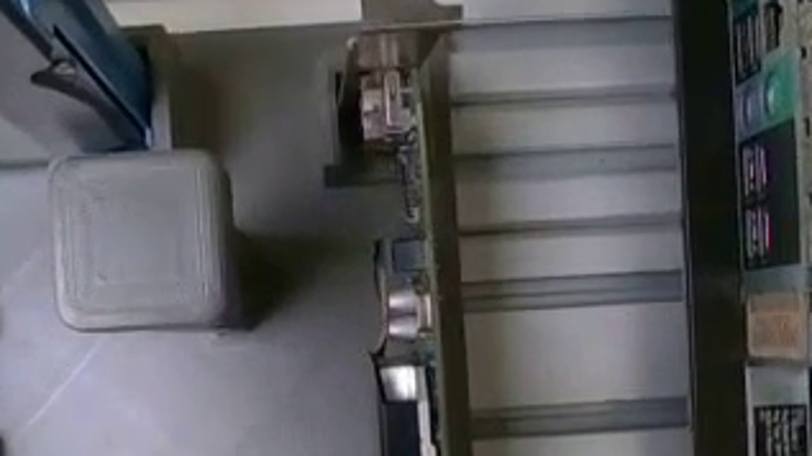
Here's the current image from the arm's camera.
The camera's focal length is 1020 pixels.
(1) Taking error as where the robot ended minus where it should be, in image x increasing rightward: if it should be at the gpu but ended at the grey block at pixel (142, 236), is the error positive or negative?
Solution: negative
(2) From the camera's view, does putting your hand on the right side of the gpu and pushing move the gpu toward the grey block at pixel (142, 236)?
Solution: yes
